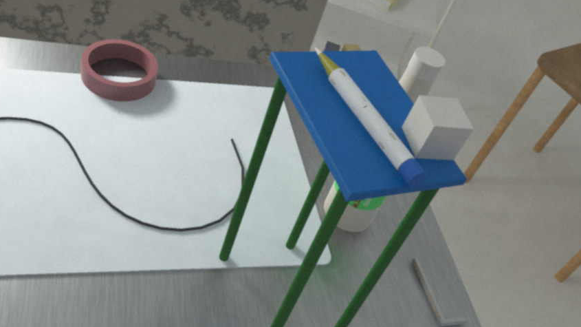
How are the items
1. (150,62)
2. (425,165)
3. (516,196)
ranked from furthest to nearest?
(516,196)
(150,62)
(425,165)

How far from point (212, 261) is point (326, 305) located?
0.125 m

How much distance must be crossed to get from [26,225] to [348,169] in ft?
1.180

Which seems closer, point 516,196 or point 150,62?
point 150,62

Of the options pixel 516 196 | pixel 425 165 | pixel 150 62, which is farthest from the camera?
pixel 516 196

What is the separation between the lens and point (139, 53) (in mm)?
793

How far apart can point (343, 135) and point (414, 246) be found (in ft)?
1.118

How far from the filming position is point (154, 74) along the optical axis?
76.4 cm

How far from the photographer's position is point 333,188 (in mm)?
699

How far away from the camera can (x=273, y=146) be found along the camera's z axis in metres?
0.770

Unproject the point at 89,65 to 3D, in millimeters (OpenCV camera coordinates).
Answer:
(-242, -118, 743)

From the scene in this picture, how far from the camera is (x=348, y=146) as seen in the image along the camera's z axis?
16.27 inches

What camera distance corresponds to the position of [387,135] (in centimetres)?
41.2

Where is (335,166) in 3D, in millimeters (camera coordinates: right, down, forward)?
(29, 2, 397)

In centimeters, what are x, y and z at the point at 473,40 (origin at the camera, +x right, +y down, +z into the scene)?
(73.6, -49.3, 247.6)

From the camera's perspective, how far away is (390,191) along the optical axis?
15.67 inches

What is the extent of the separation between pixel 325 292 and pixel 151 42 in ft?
2.339

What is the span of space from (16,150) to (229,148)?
0.235 meters

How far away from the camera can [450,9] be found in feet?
5.512

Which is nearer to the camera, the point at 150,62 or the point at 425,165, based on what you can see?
the point at 425,165

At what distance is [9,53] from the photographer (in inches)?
29.86

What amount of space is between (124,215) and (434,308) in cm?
34.1

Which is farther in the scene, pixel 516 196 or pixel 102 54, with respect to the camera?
pixel 516 196
